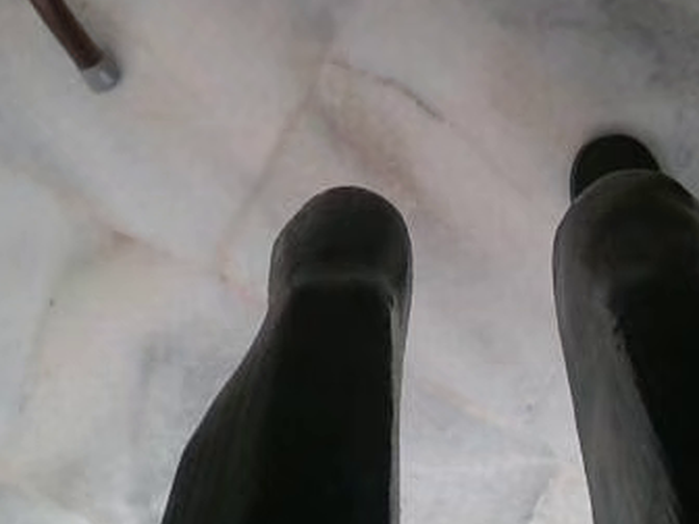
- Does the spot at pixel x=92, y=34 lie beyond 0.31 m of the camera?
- Yep.
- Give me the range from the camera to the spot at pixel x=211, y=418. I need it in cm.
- 7.5 cm.
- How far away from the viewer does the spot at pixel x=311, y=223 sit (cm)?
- 9.5 cm.
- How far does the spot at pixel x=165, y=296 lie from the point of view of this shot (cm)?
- 65.2 cm.
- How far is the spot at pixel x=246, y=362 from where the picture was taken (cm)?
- 7.7 cm.
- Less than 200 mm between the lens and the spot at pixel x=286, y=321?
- Yep.
